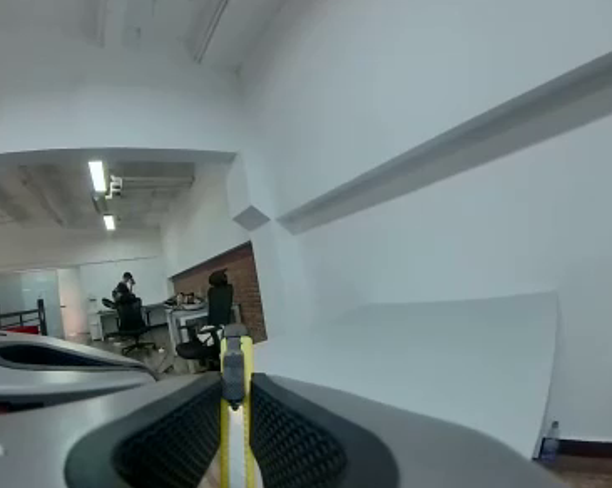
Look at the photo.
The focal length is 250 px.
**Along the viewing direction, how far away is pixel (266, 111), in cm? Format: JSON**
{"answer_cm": 195.9}

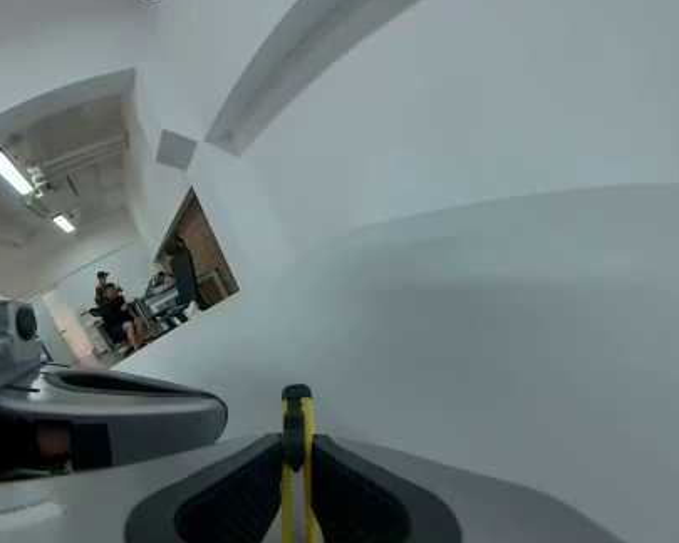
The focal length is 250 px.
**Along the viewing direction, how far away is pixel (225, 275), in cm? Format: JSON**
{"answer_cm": 243.1}

